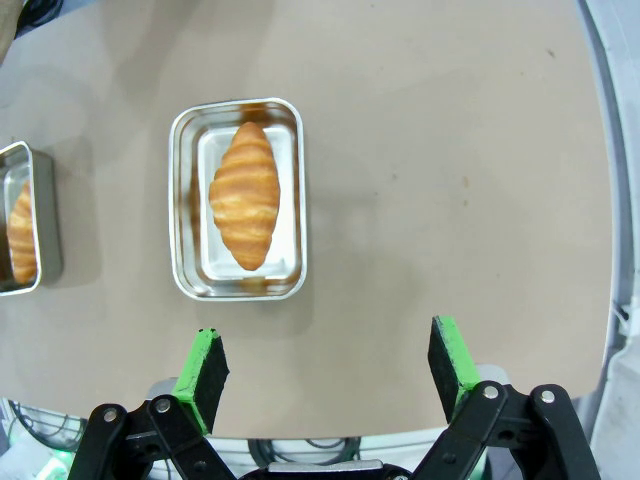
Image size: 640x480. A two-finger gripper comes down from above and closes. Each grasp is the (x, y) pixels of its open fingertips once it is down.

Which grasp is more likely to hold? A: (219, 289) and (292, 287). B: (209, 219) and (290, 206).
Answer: B

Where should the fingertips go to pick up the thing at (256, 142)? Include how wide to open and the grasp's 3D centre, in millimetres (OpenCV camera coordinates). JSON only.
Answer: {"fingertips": [[204, 202], [291, 197]], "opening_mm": 89, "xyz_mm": [-73, -47, 352]}

